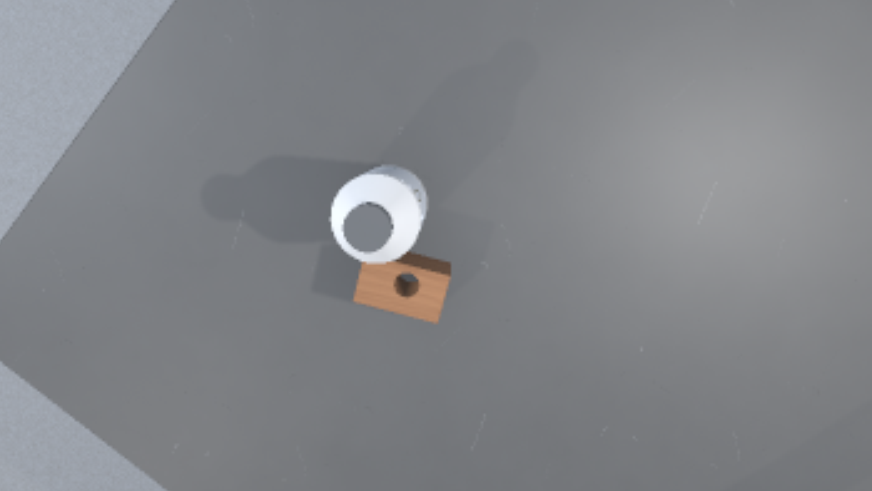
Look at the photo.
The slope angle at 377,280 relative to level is 0°.
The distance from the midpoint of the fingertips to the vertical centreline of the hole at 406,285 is 4.9 cm.
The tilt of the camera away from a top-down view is 11°.
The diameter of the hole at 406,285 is 2.0 cm.
